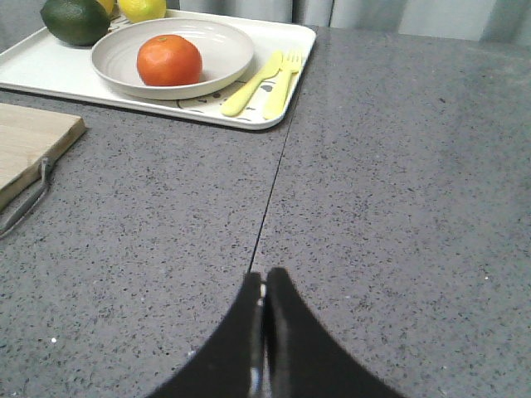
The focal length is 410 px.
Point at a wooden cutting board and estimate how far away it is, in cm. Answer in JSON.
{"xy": [34, 134], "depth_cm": 40.0}
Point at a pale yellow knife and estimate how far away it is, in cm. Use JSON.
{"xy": [238, 99], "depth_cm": 47.0}
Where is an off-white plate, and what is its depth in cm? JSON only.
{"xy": [226, 47], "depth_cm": 58.2}
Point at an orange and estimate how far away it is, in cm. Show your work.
Pixel: (168, 60)
Edges: (137, 60), (202, 60)
Size in pixels = 202 - 137 = 65 px
True size ≈ 7.1 cm
Distance from the camera = focal length × true size / size in pixels = 410 × 7.1 / 65 = 44.8 cm
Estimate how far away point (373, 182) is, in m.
0.382
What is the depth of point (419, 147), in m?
0.425
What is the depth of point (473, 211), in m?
0.358
